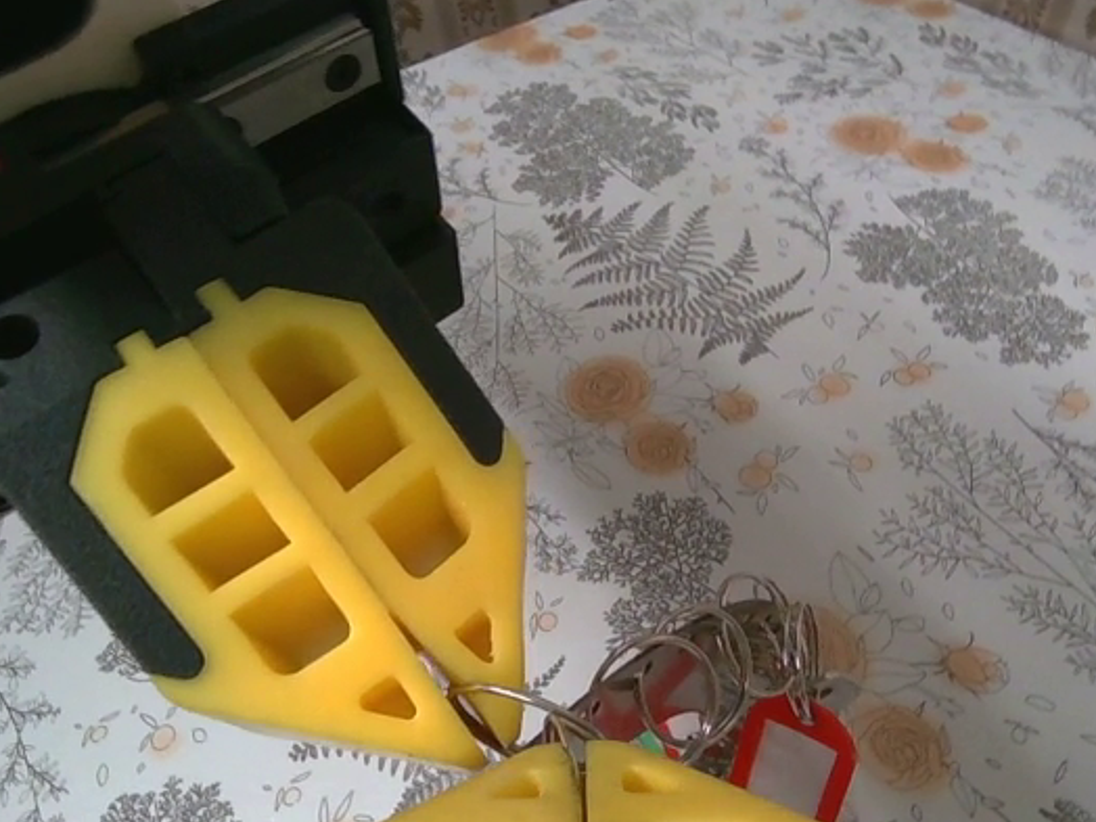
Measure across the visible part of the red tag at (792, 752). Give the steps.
Real size ≈ 2.2 cm
Endpoints: (742, 733), (852, 775)
Size in the image = √((852 - 742)² + (775 - 733)²) = 118 px
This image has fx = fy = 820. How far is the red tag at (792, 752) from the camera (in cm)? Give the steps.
Distance from the camera = focal length · real size / size in the image = 820 · 2.2 / 118 = 15.3 cm
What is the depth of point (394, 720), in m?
0.096
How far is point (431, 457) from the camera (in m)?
0.101
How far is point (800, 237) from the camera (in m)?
0.417
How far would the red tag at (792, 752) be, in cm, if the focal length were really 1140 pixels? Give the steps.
Distance from the camera = focal length · real size / size in the image = 1140 · 2.2 / 118 = 21.3 cm
